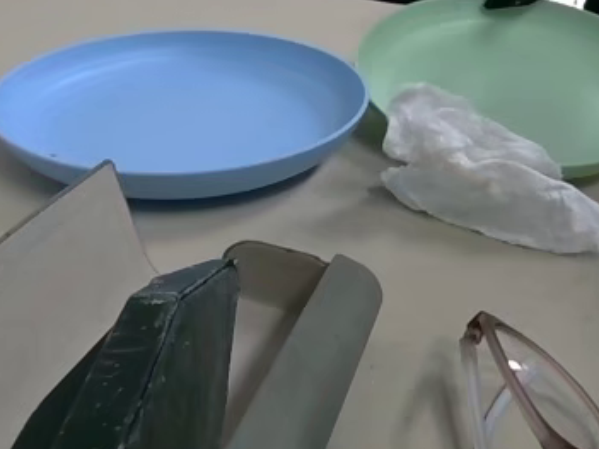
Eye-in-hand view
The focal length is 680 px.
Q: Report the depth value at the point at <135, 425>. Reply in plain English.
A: The distance between the lens and the point at <135, 425> is 6.4 centimeters.
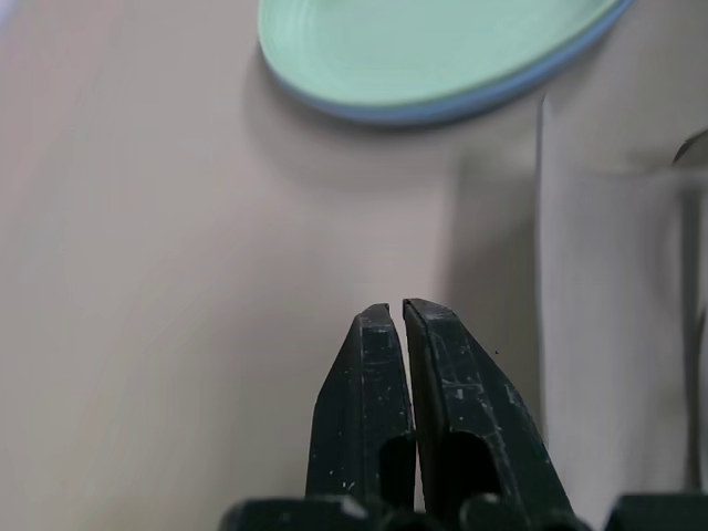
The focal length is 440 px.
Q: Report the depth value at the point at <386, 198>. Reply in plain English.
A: The distance between the lens and the point at <386, 198> is 19.1 centimeters.
